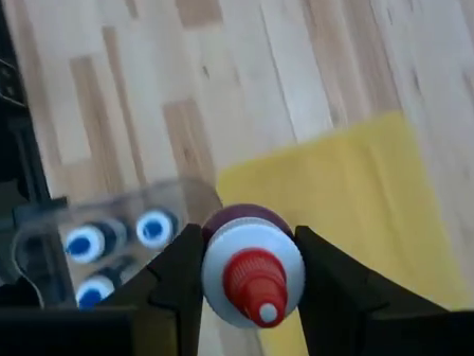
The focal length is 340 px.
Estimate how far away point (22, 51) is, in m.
0.376
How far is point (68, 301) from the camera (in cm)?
36.7
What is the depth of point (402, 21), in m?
0.380
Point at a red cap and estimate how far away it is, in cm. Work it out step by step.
Pixel: (255, 289)
Opposite edges: (255, 248), (255, 322)
Apparent size = 322 - 248 = 74 px
Physical size ≈ 1.7 cm
Depth = focal length * physical size / apparent size = 340 * 1.7 / 74 = 7.8 cm
